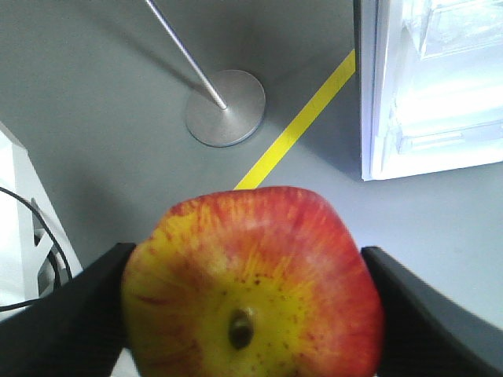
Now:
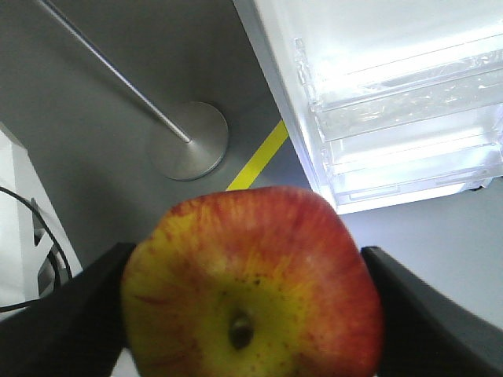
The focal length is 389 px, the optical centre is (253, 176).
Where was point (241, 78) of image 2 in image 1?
[279, 48]
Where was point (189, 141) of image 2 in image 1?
[226, 108]
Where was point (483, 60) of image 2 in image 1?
out of view
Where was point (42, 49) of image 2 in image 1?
[78, 16]
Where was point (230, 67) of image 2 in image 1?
[268, 36]
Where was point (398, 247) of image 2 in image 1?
[436, 216]
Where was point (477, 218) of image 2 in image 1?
out of view
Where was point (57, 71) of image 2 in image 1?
[93, 37]
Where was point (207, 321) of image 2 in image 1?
moved
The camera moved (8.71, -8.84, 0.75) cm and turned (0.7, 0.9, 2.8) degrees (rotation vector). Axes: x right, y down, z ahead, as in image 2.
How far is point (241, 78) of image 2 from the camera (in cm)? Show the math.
Same point in image 1: (279, 48)
Lens distortion: small
With the camera's turn undone = (279, 48) rotated by (-0.7, -0.9, -2.8) degrees = (267, 52)
Parallax in x = 267 − 241 = 26 px
Pixels from centre = 267 − 253 = 14 px
Depth = (focal length × move right − pixels from centre × move ahead) / parallax = (389 × 8.71 − 14 × 0.75) / 26 = (3388.19 − 10.5) / 26 = 3377.69 / 26 = 129.9 cm
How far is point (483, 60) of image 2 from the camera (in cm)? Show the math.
Same point in image 1: out of view, so can't triangulate
Depth ≈ 38.7 cm
